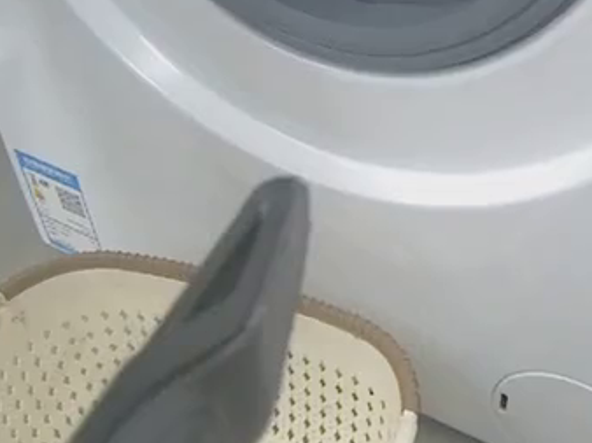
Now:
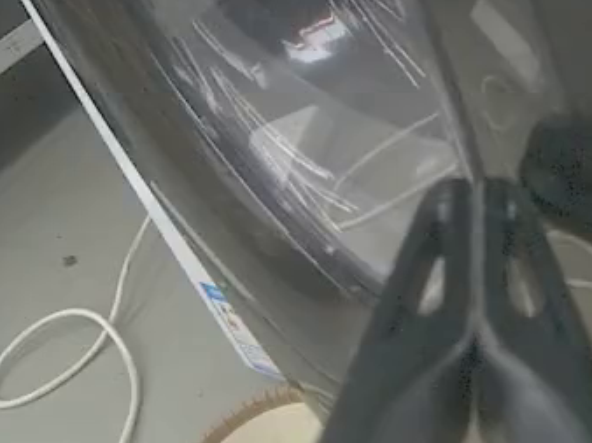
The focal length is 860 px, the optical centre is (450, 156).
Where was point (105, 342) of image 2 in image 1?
out of view
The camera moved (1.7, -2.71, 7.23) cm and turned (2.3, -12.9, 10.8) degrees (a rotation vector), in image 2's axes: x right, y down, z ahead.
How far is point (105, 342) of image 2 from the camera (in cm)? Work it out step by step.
Match in image 1: out of view, so can't triangulate
Estimated depth ≈ 87.4 cm
